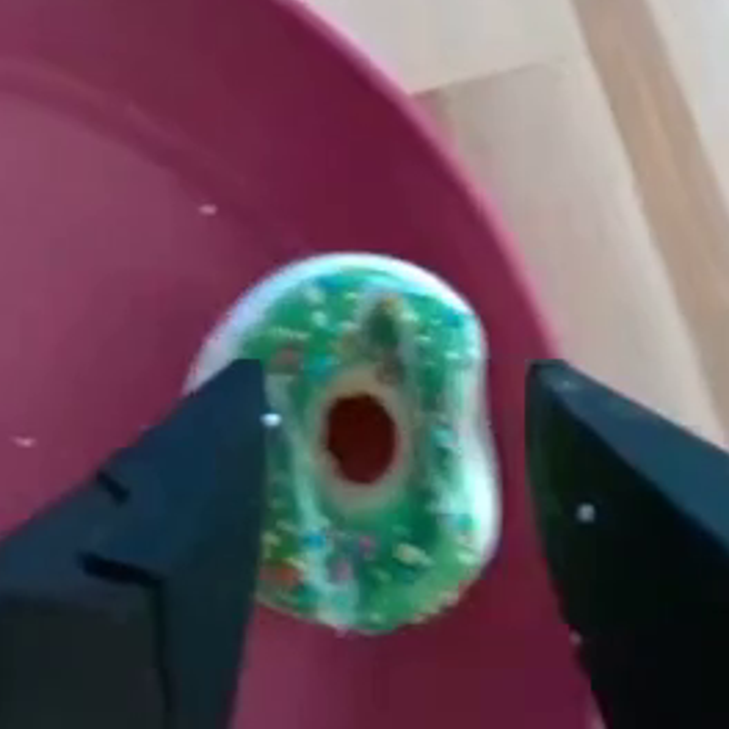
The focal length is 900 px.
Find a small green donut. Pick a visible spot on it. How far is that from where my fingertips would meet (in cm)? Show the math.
Where the fingertips would meet: at (403, 391), depth: about 10.9 cm
Small green donut: at (360, 434), depth: about 11.5 cm
Forward = object depth - fingertip depth = 11.5 - 10.9 = 0.6 cm
Right of the fingertips: about -0.5 cm
Down from the fingertips: about 0.7 cm
Straight-line distance = sqrt(forward^2 + right^2 + down^2) = sqrt(0.6^2 + (-0.5)^2 + 0.7^2) = 1.0 cm
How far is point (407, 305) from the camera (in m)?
0.115
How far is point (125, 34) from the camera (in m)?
0.126
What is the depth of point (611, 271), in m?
0.152
